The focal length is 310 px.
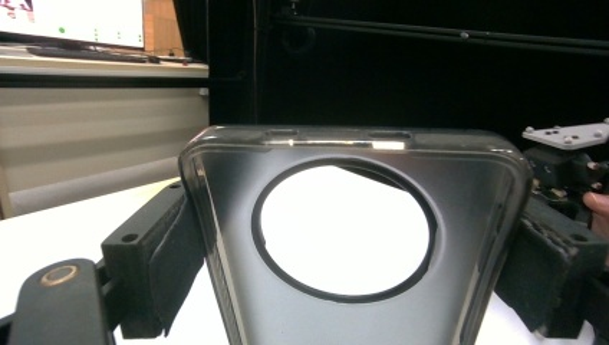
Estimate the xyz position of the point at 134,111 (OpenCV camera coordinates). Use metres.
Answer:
(-0.805, -0.286, 1.468)

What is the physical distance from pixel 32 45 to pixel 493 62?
1.85 metres

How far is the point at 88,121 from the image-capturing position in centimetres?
131.9

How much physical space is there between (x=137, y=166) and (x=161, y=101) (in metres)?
0.35

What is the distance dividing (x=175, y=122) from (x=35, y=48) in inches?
25.20

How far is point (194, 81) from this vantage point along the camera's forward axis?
1281 millimetres

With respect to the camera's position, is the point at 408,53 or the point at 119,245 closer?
the point at 119,245

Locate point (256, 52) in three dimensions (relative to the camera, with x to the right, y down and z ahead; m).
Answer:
(-0.224, -0.564, 1.468)

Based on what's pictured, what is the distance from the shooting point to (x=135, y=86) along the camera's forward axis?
108.9cm

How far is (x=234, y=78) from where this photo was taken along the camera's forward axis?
1463 mm

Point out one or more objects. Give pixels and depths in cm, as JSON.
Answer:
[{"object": "case", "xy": [237, 252], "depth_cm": 8.2}]

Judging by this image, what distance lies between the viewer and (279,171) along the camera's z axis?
0.07 meters

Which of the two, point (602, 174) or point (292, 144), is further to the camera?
point (602, 174)

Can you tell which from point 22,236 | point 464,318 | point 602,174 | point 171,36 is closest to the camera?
point 464,318

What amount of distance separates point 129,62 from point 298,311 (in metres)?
1.72

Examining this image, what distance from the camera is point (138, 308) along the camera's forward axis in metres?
0.07

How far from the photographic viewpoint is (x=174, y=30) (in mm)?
2102

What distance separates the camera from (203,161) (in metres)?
0.07
